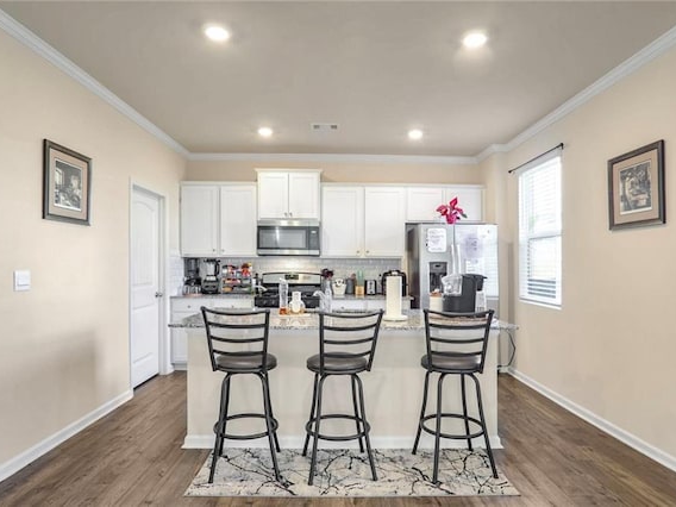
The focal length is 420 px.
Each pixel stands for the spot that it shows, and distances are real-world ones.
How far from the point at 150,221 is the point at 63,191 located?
1570 mm

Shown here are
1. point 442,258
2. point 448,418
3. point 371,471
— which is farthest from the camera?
point 442,258

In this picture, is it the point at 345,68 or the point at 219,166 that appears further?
the point at 219,166

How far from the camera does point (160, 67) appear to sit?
302 cm

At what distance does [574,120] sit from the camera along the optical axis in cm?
357

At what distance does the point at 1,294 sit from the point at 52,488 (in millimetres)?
1145

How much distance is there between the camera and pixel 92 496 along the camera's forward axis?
231 cm

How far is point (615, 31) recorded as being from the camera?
2.48 meters

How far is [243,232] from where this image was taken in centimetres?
521

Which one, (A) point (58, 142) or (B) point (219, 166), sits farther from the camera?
(B) point (219, 166)

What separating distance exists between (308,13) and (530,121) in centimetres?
270

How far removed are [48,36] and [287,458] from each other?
3.08 metres

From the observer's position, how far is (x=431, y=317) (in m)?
2.62

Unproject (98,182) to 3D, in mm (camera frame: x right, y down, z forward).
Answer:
(-1948, -576, 3422)

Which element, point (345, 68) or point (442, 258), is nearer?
point (345, 68)

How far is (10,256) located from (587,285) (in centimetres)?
411

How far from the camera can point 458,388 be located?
289 cm

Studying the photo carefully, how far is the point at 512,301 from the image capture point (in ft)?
15.5

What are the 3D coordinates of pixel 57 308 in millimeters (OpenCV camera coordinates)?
(-1942, 384, 2924)

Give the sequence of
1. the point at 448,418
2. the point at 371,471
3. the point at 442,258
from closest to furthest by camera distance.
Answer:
the point at 371,471 < the point at 448,418 < the point at 442,258

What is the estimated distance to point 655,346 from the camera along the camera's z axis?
2.67 meters

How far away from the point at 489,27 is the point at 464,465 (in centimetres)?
269

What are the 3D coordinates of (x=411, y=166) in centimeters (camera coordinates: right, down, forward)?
(97, -116, 547)
